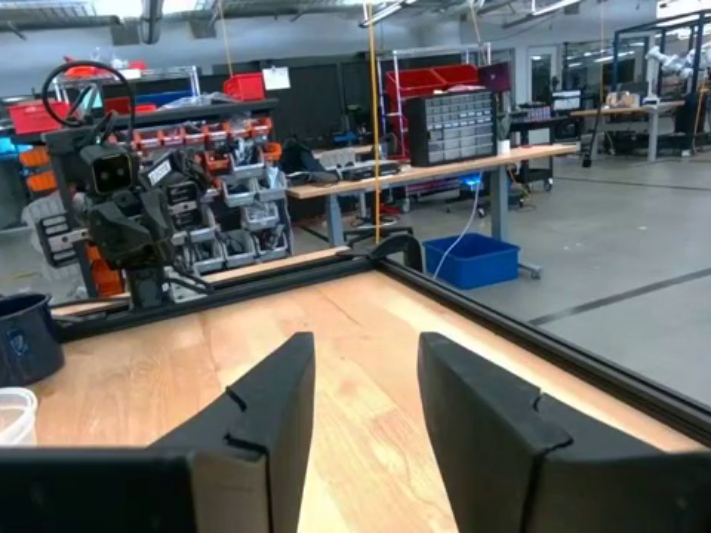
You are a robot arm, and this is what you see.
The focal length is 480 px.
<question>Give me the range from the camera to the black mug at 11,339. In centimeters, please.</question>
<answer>The black mug at 11,339 sits about 50.8 cm away.</answer>
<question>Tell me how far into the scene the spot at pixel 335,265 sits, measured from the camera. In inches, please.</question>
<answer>That's 31.8 in.</answer>
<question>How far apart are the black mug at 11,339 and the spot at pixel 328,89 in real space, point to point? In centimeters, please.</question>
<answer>Around 452.9 cm, point to point.</answer>
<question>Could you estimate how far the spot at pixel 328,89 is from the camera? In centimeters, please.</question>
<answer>466.3 cm from the camera.</answer>
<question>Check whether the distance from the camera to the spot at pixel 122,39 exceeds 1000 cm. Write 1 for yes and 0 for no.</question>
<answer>0</answer>
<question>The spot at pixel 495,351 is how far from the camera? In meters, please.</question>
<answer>Close to 0.513 m.</answer>
